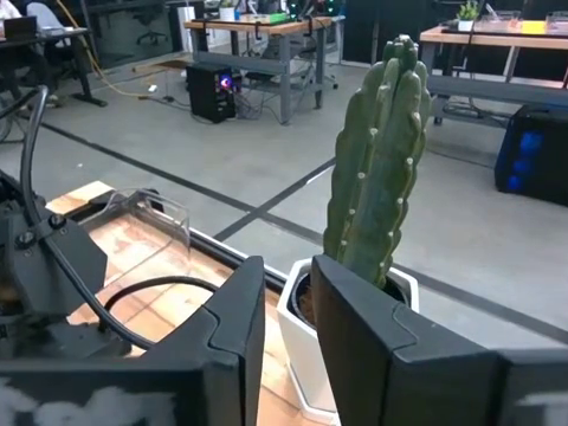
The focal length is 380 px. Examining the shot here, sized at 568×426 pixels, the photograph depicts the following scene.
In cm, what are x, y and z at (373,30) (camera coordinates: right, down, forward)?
(96.0, -197.8, 420.1)

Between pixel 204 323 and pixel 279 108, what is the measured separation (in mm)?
4026

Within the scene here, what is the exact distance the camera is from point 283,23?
3.247 metres

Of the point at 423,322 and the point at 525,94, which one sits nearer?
the point at 423,322

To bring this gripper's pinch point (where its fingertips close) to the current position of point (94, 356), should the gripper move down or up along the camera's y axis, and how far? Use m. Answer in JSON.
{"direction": "down", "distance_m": 0.090}

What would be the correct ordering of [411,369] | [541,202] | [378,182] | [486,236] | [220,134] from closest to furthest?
[411,369]
[378,182]
[486,236]
[541,202]
[220,134]

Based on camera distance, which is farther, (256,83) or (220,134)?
(256,83)

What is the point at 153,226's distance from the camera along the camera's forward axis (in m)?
0.737

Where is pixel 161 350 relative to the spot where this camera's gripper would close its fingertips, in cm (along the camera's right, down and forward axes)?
(-2.2, 0.3, -5.2)

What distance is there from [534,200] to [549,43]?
33.45 inches

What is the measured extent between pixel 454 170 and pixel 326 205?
0.936 meters

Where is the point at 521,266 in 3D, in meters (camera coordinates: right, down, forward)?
(1.091, 0.248, 1.840)

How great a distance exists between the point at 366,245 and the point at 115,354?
0.719 ft

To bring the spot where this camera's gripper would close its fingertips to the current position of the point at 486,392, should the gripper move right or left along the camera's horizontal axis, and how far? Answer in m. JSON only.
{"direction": "right", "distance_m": 0.018}

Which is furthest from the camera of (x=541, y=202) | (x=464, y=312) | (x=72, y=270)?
(x=541, y=202)

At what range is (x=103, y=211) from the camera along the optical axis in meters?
0.759

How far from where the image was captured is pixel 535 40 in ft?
6.981

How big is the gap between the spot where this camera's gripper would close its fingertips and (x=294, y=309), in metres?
0.285

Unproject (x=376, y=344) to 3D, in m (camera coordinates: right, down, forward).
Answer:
(0.016, 0.022, 0.067)

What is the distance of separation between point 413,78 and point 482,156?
2.884 meters

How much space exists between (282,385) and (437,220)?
1.909 meters

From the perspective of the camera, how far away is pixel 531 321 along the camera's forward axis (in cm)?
156.5

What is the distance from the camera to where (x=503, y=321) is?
1566 mm

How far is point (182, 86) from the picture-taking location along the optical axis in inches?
185.38

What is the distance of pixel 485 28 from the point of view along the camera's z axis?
7.692ft

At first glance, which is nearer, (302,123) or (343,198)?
(343,198)

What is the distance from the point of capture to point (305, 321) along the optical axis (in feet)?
1.189
